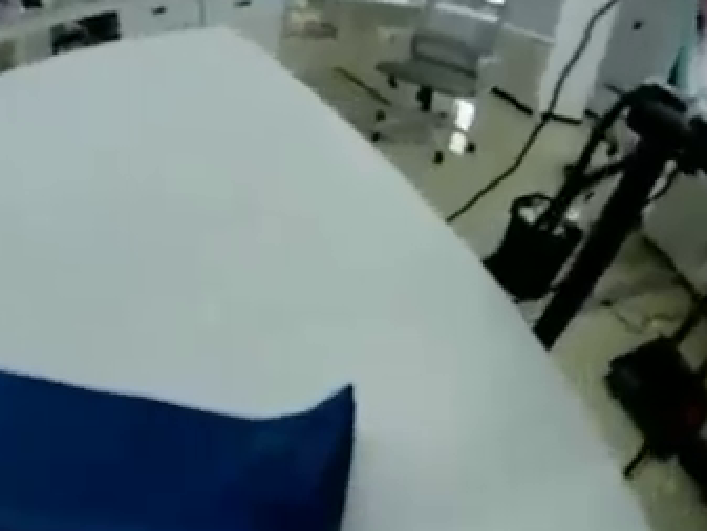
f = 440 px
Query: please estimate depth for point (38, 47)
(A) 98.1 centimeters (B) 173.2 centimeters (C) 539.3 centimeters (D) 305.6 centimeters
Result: D
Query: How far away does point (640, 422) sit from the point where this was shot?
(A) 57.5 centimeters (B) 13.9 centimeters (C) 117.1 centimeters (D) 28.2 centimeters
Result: C
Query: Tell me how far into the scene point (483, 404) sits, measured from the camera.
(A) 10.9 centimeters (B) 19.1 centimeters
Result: B
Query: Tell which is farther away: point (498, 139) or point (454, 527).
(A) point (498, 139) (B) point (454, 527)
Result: A
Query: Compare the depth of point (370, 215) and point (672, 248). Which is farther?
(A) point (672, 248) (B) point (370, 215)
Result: A
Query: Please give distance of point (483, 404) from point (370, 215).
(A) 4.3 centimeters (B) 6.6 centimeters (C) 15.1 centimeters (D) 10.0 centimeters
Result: C
